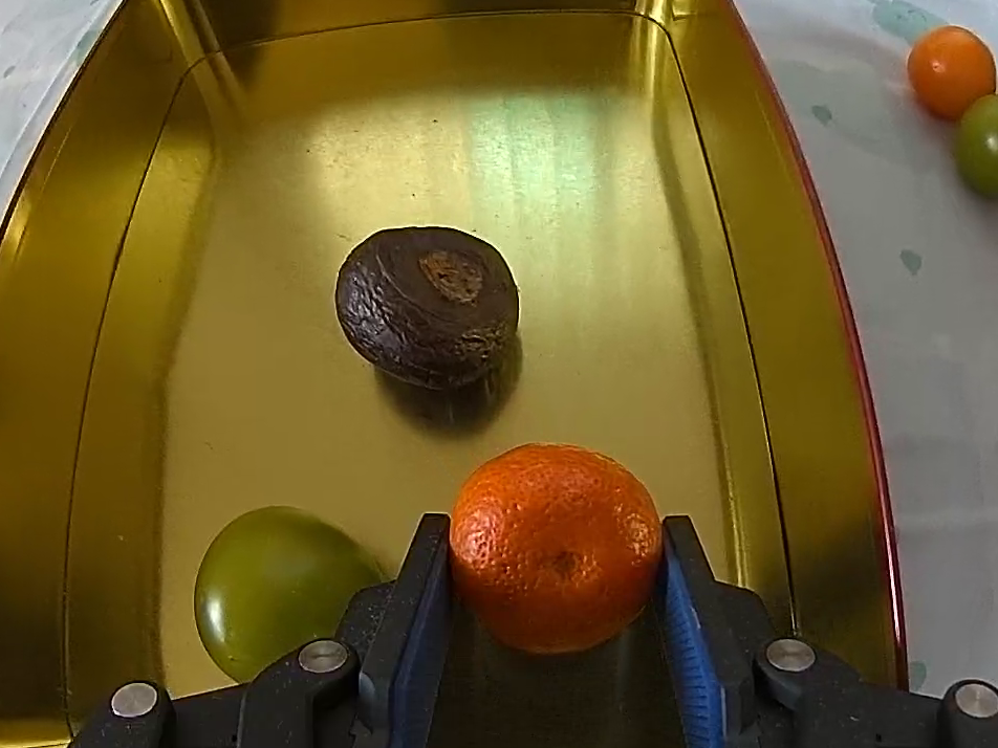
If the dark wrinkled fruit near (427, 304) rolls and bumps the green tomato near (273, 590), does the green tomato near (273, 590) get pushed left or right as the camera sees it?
left
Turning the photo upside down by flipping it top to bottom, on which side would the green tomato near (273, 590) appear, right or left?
left
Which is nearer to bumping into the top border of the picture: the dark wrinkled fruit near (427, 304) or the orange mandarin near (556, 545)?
the dark wrinkled fruit
